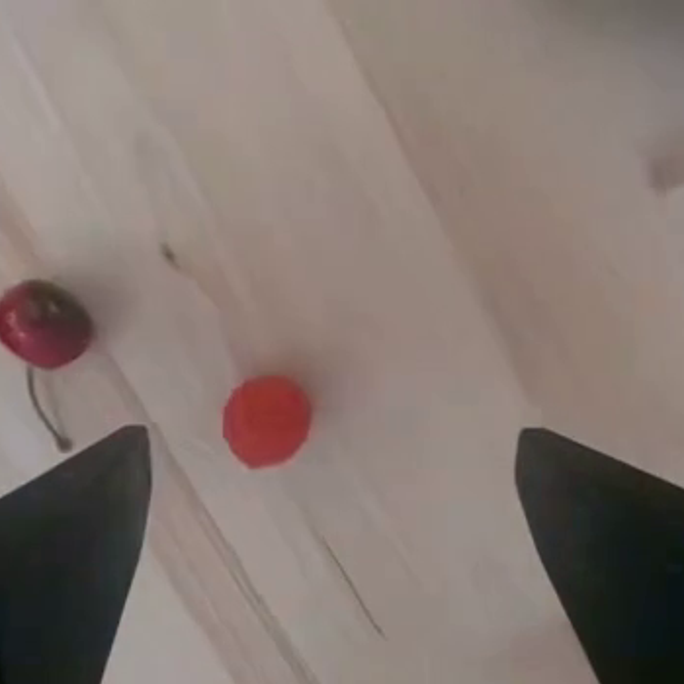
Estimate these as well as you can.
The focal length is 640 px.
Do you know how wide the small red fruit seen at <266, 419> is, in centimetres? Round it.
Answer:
2cm.
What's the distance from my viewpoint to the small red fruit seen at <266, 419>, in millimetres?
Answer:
161mm.
